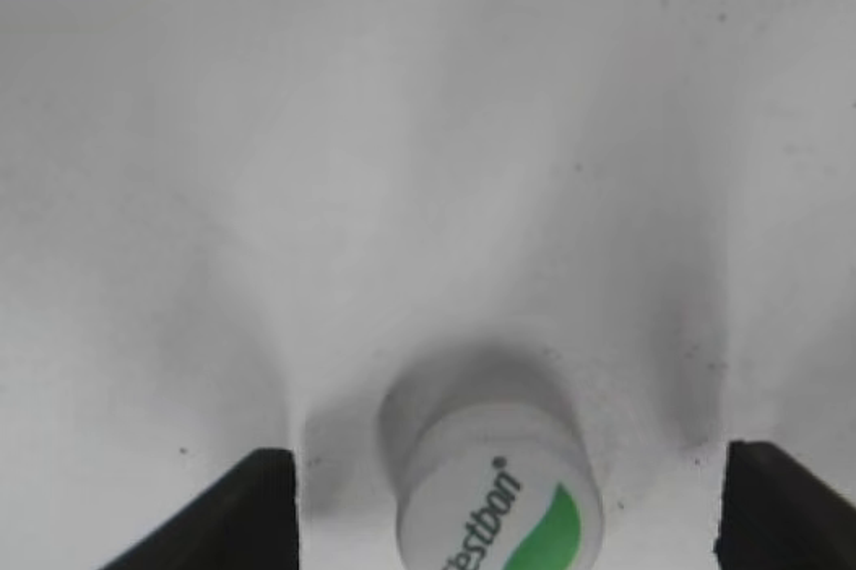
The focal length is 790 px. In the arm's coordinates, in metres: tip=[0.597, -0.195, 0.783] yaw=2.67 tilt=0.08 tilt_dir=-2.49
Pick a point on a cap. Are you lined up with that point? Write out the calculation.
Cap: at (491, 520)
Going straight down, the gripper lands at: (515, 506)
Error right in the picture ~ -0.004 m
Error up in the picture ~ 0.002 m
Picture right, in the arm's axes = (cos(yaw), sin(yaw)) = (cos(2.67), sin(2.67)) = (-0.891, 0.454)
Picture up, in the arm's axes = (-sin(yaw), cos(yaw)) = (-0.454, -0.891)
Move = error right * picture right + error up * picture up = -0.004 * (-0.891, 0.454) + 0.002 * (-0.454, -0.891) = (0.003, -0.004) m
Goal = tip + move = (0.597, -0.195) + (0.003, -0.004) = (0.600, -0.199) m
Distance to move = sqrt(0.003**2 + (-0.004)**2) = 0.005 m
Lined up (within 0.02 m)? 0.005 < 0.02, so yes
